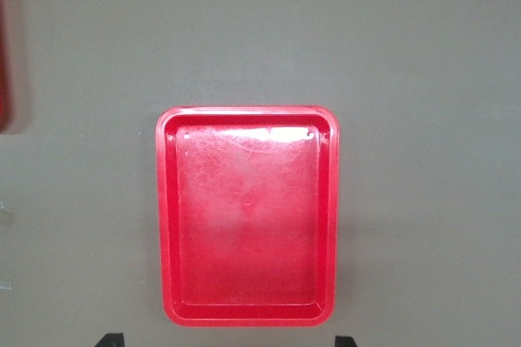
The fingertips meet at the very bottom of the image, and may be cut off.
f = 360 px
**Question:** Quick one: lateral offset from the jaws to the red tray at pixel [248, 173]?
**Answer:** Right by 3 mm.

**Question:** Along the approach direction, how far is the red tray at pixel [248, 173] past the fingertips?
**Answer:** About 395 mm.

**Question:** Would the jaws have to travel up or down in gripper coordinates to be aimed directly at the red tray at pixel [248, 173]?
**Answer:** Up.

